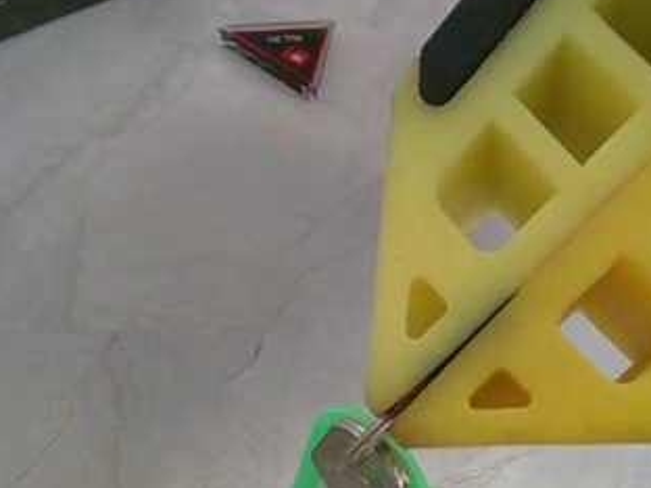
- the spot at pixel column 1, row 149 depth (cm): 37.6
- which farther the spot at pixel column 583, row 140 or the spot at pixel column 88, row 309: spot at pixel column 88, row 309
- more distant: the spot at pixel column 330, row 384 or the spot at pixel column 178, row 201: spot at pixel column 178, row 201
